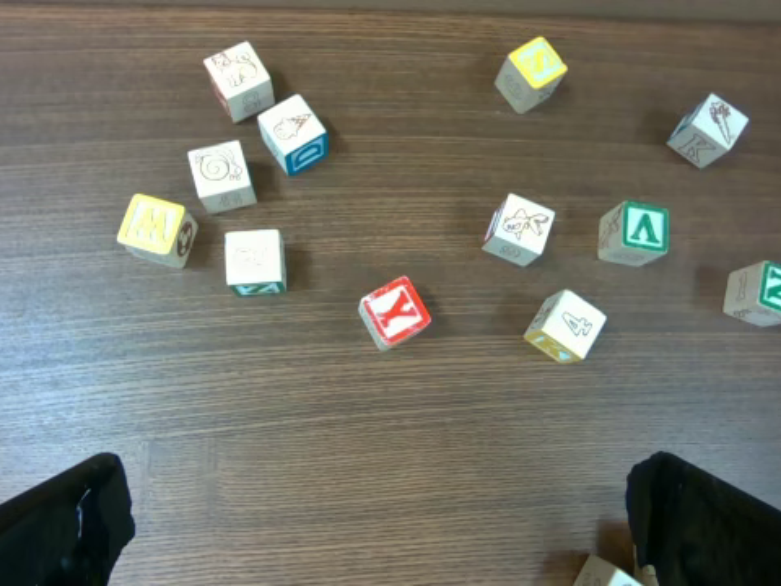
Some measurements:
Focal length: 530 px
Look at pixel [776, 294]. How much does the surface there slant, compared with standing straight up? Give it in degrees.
89

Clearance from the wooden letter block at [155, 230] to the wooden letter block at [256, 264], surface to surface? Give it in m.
0.02

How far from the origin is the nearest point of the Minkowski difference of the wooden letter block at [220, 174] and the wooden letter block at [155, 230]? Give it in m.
0.01

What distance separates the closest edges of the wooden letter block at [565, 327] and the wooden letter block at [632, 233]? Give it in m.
0.04

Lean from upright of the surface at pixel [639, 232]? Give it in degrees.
88

